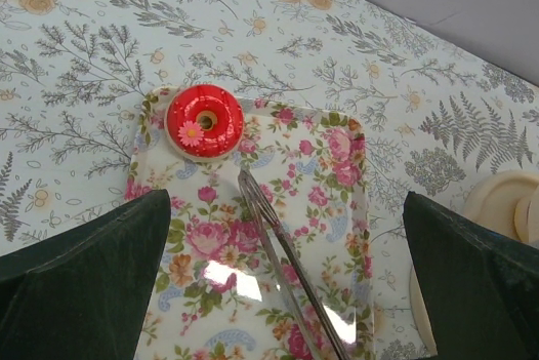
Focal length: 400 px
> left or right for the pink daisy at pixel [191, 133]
left
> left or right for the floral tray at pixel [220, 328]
left
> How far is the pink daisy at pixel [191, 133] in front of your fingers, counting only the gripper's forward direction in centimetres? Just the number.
15
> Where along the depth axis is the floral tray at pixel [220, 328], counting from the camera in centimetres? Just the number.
32
